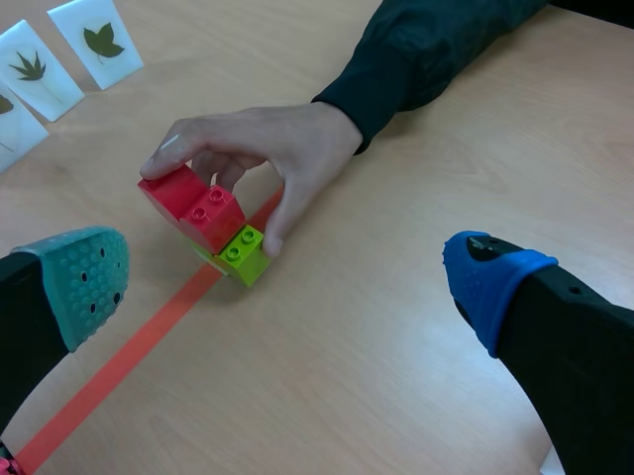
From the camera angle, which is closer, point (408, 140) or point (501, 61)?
point (408, 140)

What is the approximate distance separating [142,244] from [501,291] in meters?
0.34

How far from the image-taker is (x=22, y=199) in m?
0.40

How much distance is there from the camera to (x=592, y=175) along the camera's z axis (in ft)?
1.18

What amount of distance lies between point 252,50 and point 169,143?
291 millimetres

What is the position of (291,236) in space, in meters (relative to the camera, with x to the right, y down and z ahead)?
(-0.028, 0.001, 0.353)

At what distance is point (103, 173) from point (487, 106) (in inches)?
16.35

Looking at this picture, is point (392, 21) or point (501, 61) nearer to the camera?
point (392, 21)

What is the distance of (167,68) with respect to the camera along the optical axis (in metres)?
0.48

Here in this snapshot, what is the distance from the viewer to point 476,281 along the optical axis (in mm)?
97

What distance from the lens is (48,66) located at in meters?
0.42

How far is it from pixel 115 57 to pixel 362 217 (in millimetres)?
364

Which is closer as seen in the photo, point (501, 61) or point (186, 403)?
point (186, 403)

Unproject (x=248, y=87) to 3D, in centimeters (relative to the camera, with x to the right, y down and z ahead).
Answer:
(-8.8, -17.4, 45.4)

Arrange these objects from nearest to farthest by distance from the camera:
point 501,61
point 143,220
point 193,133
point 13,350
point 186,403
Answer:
point 13,350 < point 193,133 < point 186,403 < point 143,220 < point 501,61

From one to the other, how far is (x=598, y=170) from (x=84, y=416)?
490 mm

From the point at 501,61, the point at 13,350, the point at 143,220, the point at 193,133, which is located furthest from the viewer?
the point at 501,61

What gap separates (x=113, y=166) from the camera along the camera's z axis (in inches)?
16.13

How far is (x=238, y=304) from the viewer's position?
32.5 centimetres

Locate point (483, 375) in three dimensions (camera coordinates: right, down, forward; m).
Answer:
(0.118, 0.103, 0.283)

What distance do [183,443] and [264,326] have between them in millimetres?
101

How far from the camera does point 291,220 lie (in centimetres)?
29.5

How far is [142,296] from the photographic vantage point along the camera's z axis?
1.097 ft
